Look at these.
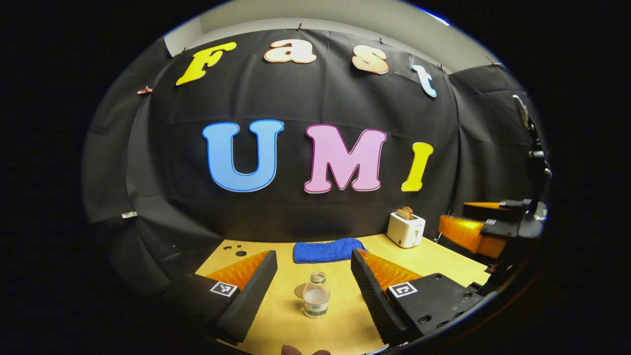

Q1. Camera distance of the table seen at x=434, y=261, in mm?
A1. Around 506 mm.

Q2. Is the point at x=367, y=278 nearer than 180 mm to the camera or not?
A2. yes

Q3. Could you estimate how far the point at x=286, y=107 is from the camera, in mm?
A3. 568 mm from the camera.

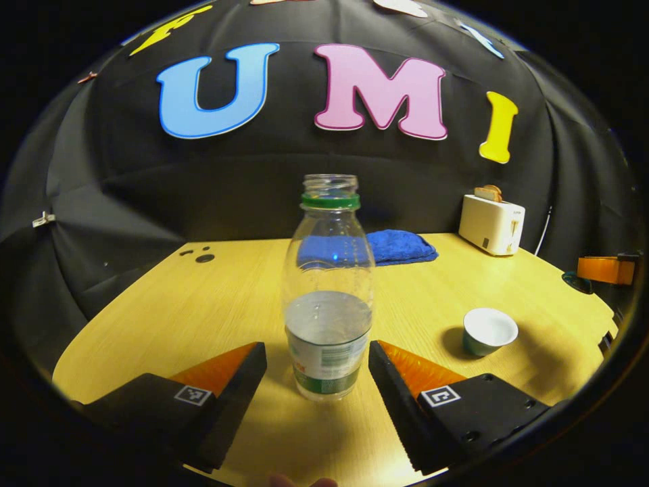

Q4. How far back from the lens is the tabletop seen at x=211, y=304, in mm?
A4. 327 mm from the camera.

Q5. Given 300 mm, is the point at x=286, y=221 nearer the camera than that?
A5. no

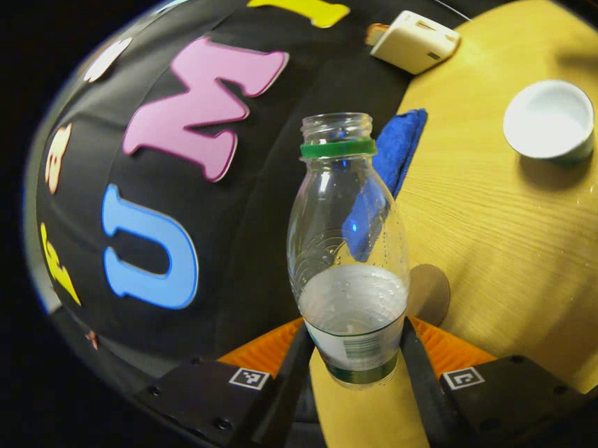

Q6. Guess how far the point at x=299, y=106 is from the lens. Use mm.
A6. That's 416 mm.

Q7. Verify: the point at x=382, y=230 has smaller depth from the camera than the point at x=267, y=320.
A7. yes

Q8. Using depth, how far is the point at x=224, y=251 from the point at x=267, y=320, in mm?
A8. Close to 259 mm.

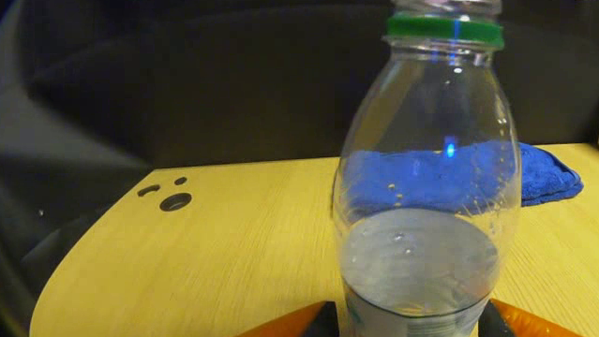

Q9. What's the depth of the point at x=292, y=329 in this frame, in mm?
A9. 122 mm, roughly.

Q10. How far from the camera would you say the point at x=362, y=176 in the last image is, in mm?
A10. The point at x=362, y=176 in the last image sits about 85 mm away.

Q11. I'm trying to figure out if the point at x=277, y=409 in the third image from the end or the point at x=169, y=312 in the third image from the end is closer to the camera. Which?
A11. Closer: the point at x=277, y=409 in the third image from the end

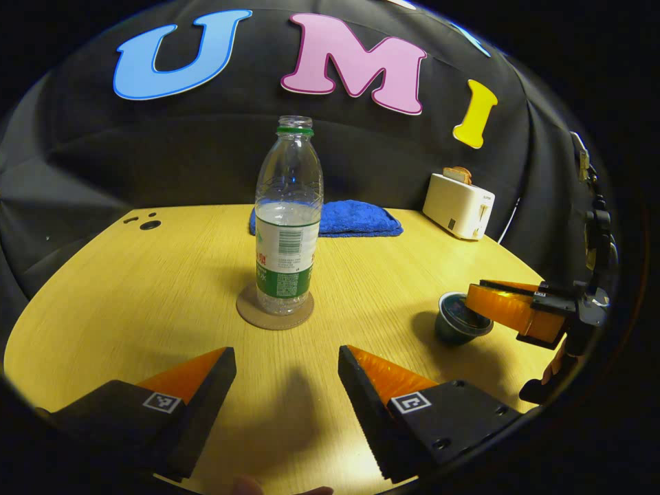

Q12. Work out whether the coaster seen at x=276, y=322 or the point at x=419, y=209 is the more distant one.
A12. Looks like the point at x=419, y=209.

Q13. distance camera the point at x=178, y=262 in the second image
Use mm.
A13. I'd say 484 mm.

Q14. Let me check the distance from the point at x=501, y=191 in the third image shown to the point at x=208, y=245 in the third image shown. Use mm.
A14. roughly 542 mm

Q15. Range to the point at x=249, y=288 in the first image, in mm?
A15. It's roughly 72 mm from the lens.

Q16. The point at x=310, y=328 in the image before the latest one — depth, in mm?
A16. I'd say 123 mm.

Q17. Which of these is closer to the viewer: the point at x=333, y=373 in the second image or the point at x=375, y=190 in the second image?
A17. That's the point at x=333, y=373 in the second image.

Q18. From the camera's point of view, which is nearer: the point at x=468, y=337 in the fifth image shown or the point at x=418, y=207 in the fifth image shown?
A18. The point at x=468, y=337 in the fifth image shown is closer to the camera.

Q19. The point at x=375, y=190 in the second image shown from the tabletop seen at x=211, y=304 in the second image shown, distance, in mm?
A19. About 463 mm apart.

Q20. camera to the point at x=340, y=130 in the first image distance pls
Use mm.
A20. Somewhere near 624 mm.

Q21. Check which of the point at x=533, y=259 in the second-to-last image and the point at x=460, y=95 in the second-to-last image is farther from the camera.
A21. It's the point at x=533, y=259 in the second-to-last image.

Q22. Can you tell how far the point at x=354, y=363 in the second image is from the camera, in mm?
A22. I'd say 138 mm.

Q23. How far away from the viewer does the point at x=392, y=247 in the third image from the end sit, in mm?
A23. The camera is 92 mm from the point at x=392, y=247 in the third image from the end.

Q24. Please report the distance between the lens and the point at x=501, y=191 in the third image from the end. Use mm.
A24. Roughly 145 mm from the viewpoint.

